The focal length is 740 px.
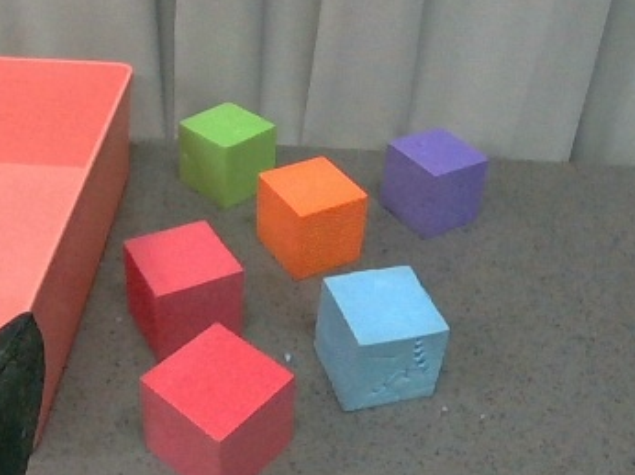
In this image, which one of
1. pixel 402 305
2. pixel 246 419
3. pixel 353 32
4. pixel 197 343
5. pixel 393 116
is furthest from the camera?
pixel 393 116

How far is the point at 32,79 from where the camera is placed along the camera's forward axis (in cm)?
59.8

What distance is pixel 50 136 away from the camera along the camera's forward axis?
0.629m

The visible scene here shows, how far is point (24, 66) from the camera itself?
0.591 metres

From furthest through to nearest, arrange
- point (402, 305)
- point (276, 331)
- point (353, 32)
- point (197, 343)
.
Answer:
point (353, 32) → point (276, 331) → point (402, 305) → point (197, 343)

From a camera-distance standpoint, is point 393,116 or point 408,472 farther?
point 393,116

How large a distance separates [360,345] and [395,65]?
336 mm

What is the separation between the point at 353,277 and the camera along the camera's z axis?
462 mm

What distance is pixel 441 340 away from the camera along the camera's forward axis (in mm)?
439

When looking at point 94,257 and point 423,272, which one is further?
point 423,272

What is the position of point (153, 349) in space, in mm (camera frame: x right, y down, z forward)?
(-107, 72, 473)

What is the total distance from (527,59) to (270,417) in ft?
1.414

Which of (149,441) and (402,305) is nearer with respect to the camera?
(149,441)

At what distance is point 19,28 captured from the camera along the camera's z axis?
2.116 feet

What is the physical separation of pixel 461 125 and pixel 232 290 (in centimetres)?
34.4

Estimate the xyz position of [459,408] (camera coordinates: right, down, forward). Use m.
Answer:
(0.088, 0.106, 0.465)

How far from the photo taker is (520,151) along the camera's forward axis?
72.9 cm

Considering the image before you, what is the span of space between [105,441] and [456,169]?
1.087ft

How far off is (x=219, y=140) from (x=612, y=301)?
33.0 cm

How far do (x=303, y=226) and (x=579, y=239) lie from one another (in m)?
0.255

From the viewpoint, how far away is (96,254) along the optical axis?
0.524 m

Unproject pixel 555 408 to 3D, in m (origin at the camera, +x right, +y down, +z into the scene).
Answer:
(0.149, 0.107, 0.472)

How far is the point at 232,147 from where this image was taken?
1.940 feet
